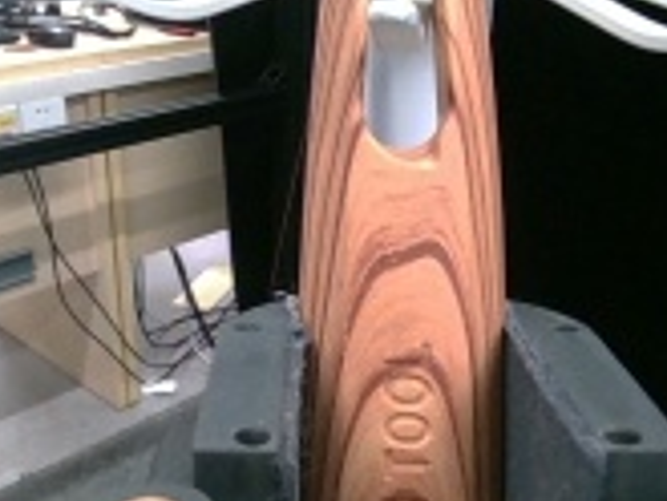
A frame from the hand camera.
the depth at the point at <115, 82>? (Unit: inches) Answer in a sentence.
Along the camera's viewing axis, the point at <115, 82> is 60.2 inches out.
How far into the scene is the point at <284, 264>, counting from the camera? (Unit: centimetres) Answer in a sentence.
The distance between the lens and the point at <284, 264> is 150.0 centimetres.
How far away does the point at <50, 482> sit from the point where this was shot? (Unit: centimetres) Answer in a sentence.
The point at <50, 482> appears at a camera distance of 156.3 centimetres.
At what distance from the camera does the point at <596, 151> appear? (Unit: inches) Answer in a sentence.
From the viewpoint of this photo, the point at <596, 151> is 45.7 inches away.
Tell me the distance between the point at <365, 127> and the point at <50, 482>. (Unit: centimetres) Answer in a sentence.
From the point at <365, 127> to the point at <50, 482> it is 161.8 centimetres.
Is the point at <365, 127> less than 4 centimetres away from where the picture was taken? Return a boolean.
False
